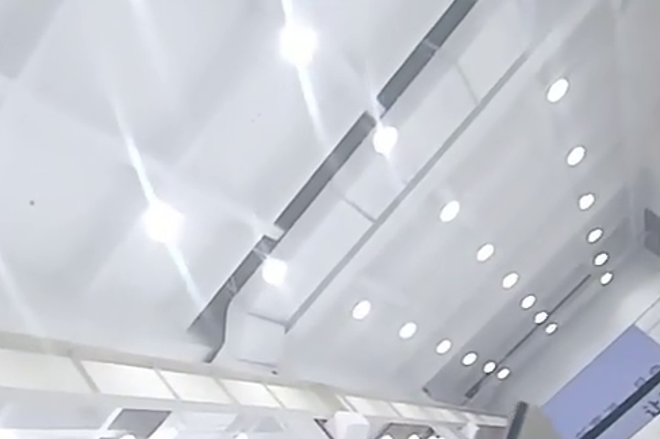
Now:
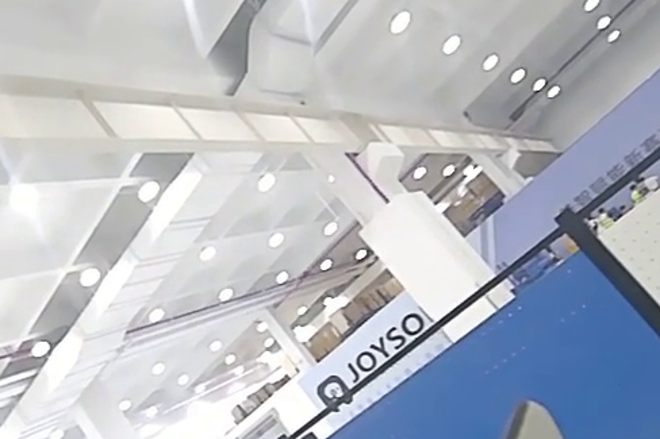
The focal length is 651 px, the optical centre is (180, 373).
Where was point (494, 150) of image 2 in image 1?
[454, 423]
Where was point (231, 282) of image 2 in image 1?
out of view
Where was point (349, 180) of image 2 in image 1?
out of view
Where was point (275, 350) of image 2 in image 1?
out of view
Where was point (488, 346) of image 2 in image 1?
out of view
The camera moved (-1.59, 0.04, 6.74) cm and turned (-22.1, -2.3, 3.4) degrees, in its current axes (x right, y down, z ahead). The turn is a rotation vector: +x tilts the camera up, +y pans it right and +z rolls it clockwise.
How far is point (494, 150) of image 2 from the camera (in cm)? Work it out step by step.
Match in image 1: (454, 423)
Lens distortion: small
Without the rotation = (454, 423) rotated by (22.1, 2.3, -3.4) degrees = (496, 145)
Shift in y = 145 − 150 = -5 px, too small to triangulate
Depth by eye ≈ 1182.3 cm
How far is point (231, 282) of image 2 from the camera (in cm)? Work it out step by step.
Match in image 1: out of view, so can't triangulate
Depth by eye ≈ 1120.0 cm
